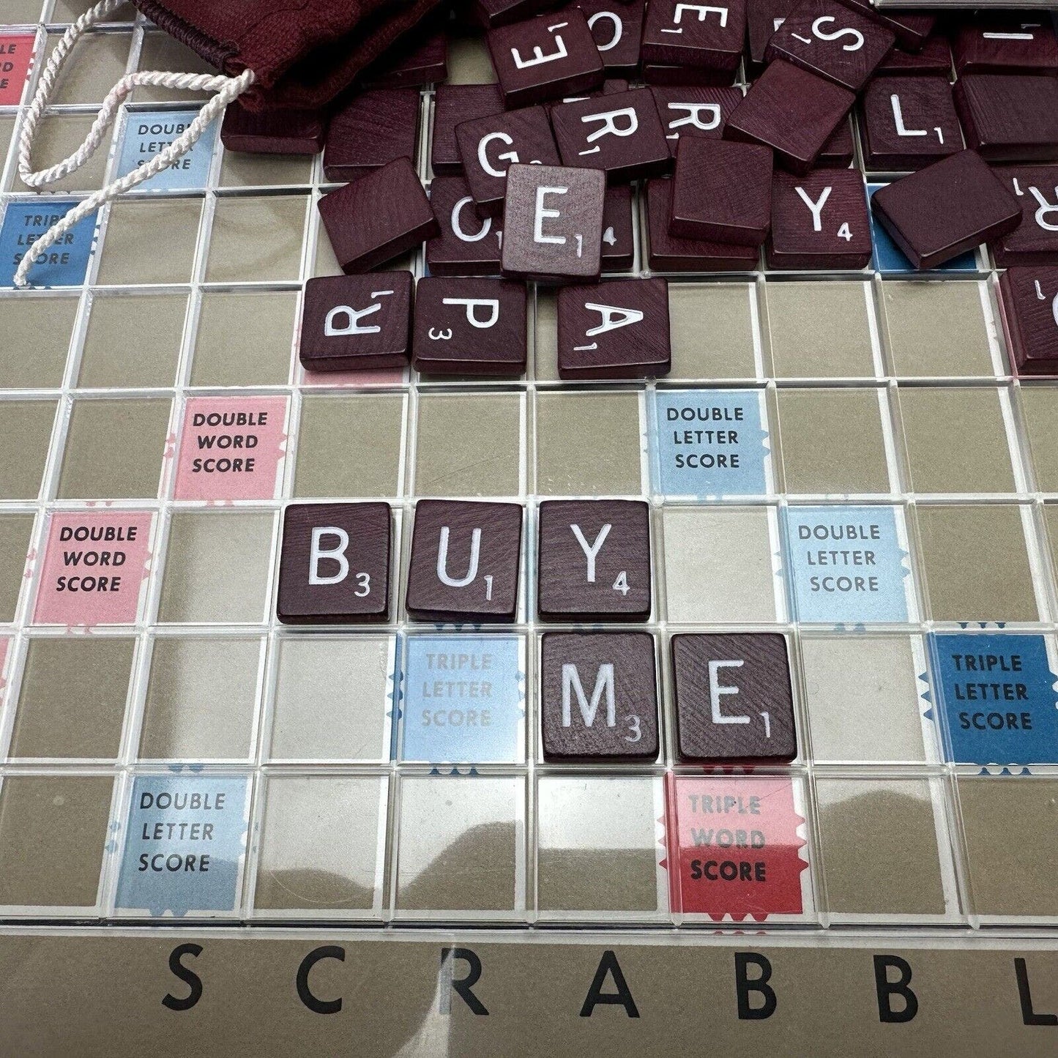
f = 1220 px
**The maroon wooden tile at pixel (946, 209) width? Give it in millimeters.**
about 17 mm

